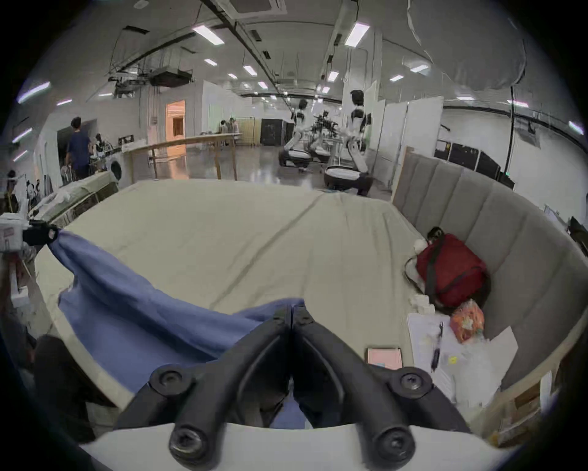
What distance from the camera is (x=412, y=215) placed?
0.737 m

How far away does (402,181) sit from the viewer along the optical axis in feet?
2.845

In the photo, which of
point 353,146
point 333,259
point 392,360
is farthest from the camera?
point 353,146

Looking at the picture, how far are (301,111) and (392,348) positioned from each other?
13.031ft

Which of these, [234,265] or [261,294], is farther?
[234,265]

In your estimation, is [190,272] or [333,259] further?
[333,259]

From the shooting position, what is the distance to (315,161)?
4.547 m

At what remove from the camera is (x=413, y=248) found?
562 millimetres

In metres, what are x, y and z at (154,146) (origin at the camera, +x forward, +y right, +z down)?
(1.522, -1.753, -1.124)

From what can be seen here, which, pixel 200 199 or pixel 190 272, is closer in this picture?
pixel 190 272

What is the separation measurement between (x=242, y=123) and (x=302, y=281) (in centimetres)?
829.2

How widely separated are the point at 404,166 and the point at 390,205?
0.260 metres

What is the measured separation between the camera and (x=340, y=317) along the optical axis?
0.325 m

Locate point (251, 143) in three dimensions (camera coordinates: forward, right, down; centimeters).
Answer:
(704.3, -194.7, -417.5)

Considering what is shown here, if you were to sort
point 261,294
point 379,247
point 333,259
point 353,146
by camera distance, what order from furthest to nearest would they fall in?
1. point 353,146
2. point 379,247
3. point 333,259
4. point 261,294

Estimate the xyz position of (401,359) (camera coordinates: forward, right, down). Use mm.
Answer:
(234, 205, 235)

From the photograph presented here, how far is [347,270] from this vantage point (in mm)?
448

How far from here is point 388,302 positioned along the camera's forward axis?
14.14 inches

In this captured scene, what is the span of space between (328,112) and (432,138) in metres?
3.336

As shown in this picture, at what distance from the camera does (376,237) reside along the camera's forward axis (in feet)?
1.990

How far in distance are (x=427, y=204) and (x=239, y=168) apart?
371.0cm

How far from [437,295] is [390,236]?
0.322m

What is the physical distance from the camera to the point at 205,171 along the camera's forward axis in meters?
3.462
